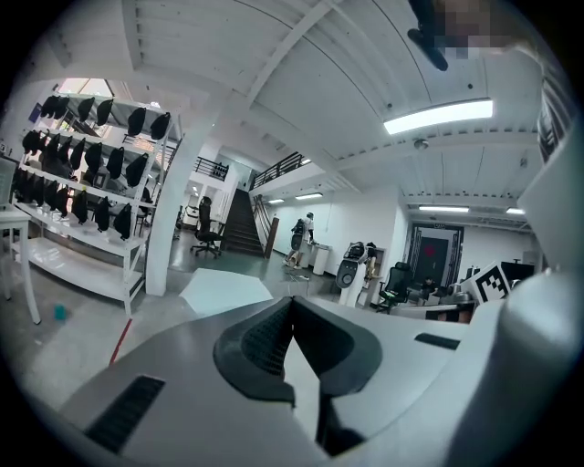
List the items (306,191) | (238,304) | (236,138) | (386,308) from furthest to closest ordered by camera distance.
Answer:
(236,138) → (306,191) → (386,308) → (238,304)

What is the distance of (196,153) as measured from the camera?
4.535 feet

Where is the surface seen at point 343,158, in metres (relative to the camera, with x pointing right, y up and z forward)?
(1.094, 1.536, 2.598)

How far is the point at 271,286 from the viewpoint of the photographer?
2.236 meters

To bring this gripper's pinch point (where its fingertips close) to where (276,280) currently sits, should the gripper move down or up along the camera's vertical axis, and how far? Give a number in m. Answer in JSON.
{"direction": "down", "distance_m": 0.820}

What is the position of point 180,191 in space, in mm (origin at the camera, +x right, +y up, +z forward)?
(-1303, 476, 1336)

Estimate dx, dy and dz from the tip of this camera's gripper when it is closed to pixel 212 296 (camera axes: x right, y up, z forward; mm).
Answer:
(-436, -302, 540)

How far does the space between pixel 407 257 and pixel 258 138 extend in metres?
9.466

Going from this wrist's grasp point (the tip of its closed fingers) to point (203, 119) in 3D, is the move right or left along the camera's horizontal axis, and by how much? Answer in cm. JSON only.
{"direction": "left", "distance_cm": 111.7}

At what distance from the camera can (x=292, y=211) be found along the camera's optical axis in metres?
5.748

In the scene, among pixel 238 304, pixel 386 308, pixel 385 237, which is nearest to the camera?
pixel 238 304

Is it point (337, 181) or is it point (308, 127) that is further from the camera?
point (337, 181)

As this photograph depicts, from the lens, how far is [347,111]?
4.912 ft

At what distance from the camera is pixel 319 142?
2326 mm

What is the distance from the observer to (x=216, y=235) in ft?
8.585

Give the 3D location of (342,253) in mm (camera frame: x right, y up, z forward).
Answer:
(1386, -585, 3576)

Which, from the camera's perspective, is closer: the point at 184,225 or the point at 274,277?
the point at 274,277

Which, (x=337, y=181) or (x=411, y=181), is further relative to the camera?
(x=337, y=181)

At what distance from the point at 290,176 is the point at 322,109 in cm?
256.6

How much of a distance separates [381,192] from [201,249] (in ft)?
14.224

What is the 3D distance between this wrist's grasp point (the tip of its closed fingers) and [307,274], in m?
3.434

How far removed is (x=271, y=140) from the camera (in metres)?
7.210

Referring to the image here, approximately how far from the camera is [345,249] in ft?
11.606

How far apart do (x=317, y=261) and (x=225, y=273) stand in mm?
2906

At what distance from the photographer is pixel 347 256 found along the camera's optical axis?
218.8cm

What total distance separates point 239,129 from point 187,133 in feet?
23.428

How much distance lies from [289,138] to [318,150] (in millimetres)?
639
